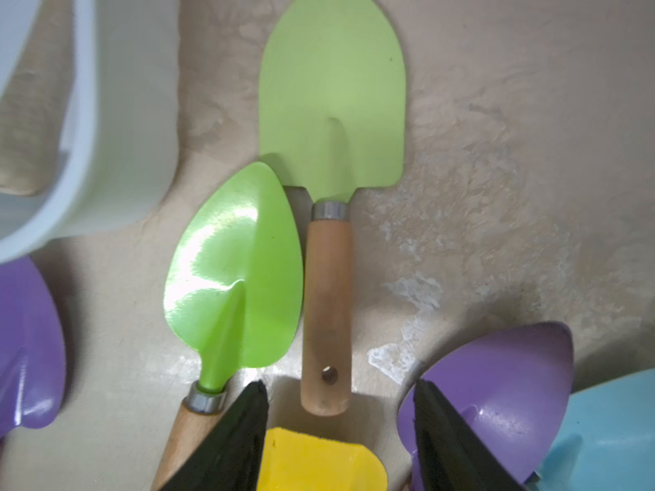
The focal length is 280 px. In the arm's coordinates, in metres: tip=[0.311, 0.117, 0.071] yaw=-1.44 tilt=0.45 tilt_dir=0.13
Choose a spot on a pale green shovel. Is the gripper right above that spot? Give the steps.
Pale green shovel: pixel (331, 106)
Spot straight below the gripper: (340, 364)
Gap right in the picture ≈ -0.005 m
Gap up in the picture ≈ 0.117 m
Picture right, in the arm's axes = (cos(yaw), sin(yaw)) = (cos(-1.44), sin(-1.44)) = (0.130, -0.991)
Picture up, in the arm's axes = (-sin(yaw), cos(yaw)) = (0.991, 0.130)
Move = gap right × picture right + gap up × picture up = -0.005 × (0.130, -0.991) + 0.117 × (0.991, 0.130) = (0.115, 0.020) m
Target = tip + move = (0.311, 0.117) + (0.115, 0.020) = (0.426, 0.137) m
Length of the move = √(0.115² + 0.020²) = 0.117 m
Lined up (within 0.02 m)? 0.117 ≥ 0.02, so no
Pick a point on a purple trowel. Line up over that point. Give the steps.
Purple trowel: pixel (499, 383)
Spot straight below the gripper: (340, 364)
Gap right in the picture ≈ 0.083 m
Gap up in the picture ≈ -0.018 m
Picture right, in the arm's axes = (cos(yaw), sin(yaw)) = (cos(-1.44), sin(-1.44)) = (0.130, -0.991)
Picture up, in the arm's axes = (-sin(yaw), cos(yaw)) = (0.991, 0.130)
Move = gap right × picture right + gap up × picture up = 0.083 × (0.130, -0.991) + (-0.018) × (0.991, 0.130) = (-0.007, -0.085) m
Target = tip + move = (0.311, 0.117) + (-0.007, -0.085) = (0.304, 0.032) m
Length of the move = √((-0.007)² + (-0.085)²) = 0.085 m
Lined up already (within 0.02 m)? 0.085 ≥ 0.02, so no
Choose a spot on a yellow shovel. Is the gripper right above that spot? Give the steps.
Yellow shovel: pixel (316, 463)
Spot straight below the gripper: (340, 364)
Gap right in the picture ≈ -0.012 m
Gap up in the picture ≈ -0.058 m
Picture right, in the arm's axes = (cos(yaw), sin(yaw)) = (cos(-1.44), sin(-1.44)) = (0.130, -0.991)
Picture up, in the arm's axes = (-sin(yaw), cos(yaw)) = (0.991, 0.130)
Move = gap right × picture right + gap up × picture up = -0.012 × (0.130, -0.991) + (-0.058) × (0.991, 0.130) = (-0.059, 0.004) m
Target = tip + move = (0.311, 0.117) + (-0.059, 0.004) = (0.252, 0.121) m
Length of the move = √((-0.059)² + 0.004²) = 0.059 m
Lined up (within 0.02 m)? 0.059 ≥ 0.02, so no
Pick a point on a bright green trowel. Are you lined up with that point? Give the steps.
Bright green trowel: pixel (235, 276)
Spot straight below the gripper: (340, 364)
Gap right in the picture ≈ -0.057 m
Gap up in the picture ≈ 0.032 m
Picture right, in the arm's axes = (cos(yaw), sin(yaw)) = (cos(-1.44), sin(-1.44)) = (0.130, -0.991)
Picture up, in the arm's axes = (-sin(yaw), cos(yaw)) = (0.991, 0.130)
Move = gap right × picture right + gap up × picture up = -0.057 × (0.130, -0.991) + 0.032 × (0.991, 0.130) = (0.024, 0.061) m
Target = tip + move = (0.311, 0.117) + (0.024, 0.061) = (0.335, 0.178) m
Length of the move = √(0.024² + 0.061²) = 0.066 m
Lined up (within 0.02 m)? 0.066 ≥ 0.02, so no
